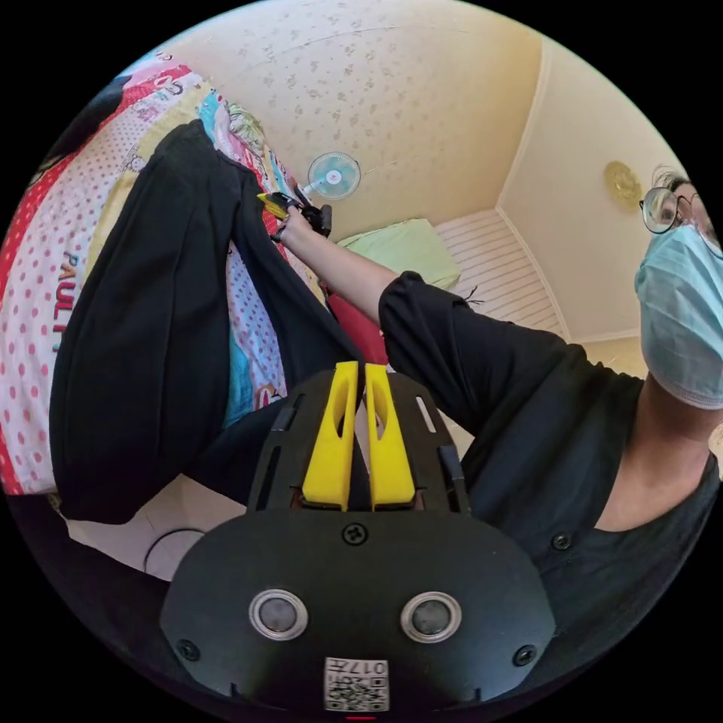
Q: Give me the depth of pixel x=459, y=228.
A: Approximately 204.6 centimetres.
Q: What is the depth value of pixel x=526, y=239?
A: 184.9 centimetres from the camera.
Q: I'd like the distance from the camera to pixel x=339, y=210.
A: It's about 153.5 centimetres away.
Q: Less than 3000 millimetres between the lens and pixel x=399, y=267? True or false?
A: True.
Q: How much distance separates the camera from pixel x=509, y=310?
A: About 199.4 centimetres from the camera.
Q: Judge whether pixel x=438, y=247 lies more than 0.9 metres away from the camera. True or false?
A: True.
